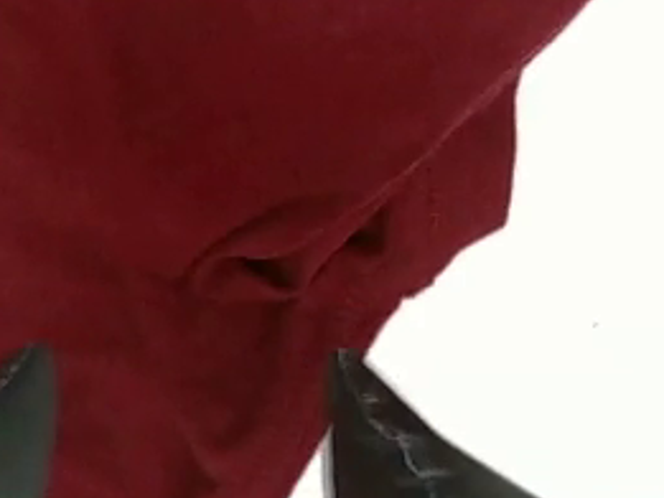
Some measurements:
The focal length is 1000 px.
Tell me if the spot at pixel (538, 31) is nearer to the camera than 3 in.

No

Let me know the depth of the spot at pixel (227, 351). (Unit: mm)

236 mm

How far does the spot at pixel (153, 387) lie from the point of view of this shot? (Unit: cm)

24.5 cm

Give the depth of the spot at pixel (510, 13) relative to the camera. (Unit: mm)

179 mm

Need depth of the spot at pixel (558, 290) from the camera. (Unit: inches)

9.3 in

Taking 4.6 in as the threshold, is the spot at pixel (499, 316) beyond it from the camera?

Yes

